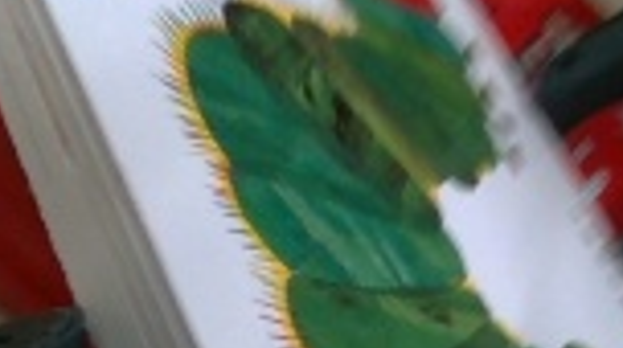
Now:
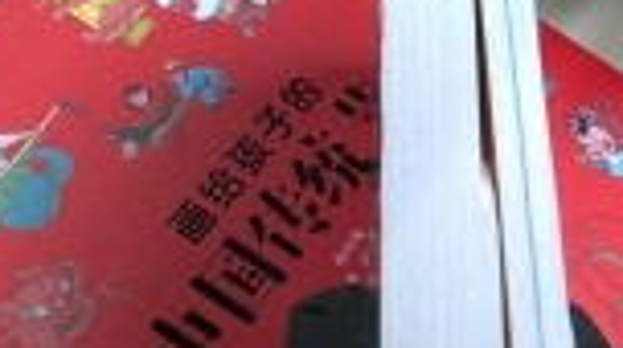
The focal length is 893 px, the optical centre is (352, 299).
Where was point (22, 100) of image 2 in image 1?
out of view
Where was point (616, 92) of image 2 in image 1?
out of view
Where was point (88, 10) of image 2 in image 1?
out of view
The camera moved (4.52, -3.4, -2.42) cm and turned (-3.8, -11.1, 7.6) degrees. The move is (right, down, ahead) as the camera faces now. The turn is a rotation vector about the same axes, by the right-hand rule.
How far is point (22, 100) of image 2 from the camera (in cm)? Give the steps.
Match in image 1: out of view, so can't triangulate
Depth ≈ 20.8 cm
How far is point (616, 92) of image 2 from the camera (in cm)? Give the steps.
Match in image 1: out of view, so can't triangulate
Depth ≈ 24.5 cm
